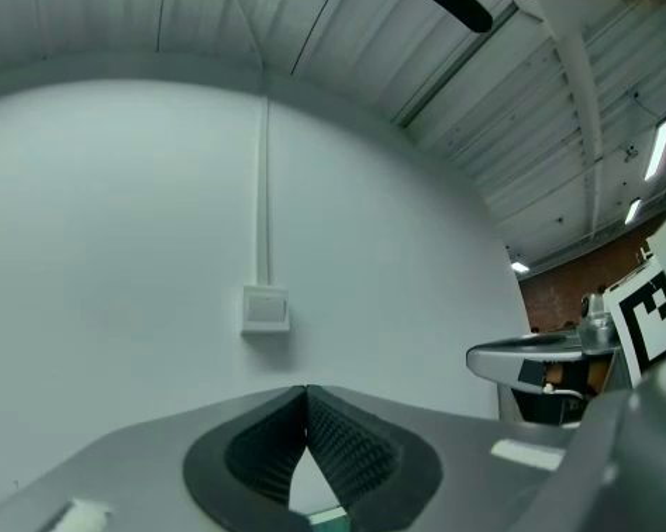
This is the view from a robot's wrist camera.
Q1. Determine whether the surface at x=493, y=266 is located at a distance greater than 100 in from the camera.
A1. No.

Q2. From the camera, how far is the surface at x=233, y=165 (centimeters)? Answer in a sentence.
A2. The range from the camera to the surface at x=233, y=165 is 50.0 cm.

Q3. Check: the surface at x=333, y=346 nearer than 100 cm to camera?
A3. Yes.

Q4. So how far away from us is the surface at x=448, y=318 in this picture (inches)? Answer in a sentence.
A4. In camera coordinates, the surface at x=448, y=318 has a depth of 28.2 in.

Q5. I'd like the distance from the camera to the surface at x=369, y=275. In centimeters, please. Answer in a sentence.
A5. From the viewpoint of this photo, the surface at x=369, y=275 is 58.5 cm away.

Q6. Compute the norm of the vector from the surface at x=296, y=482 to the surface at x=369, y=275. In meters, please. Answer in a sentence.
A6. The actual distance between the surface at x=296, y=482 and the surface at x=369, y=275 is close to 0.515 m.

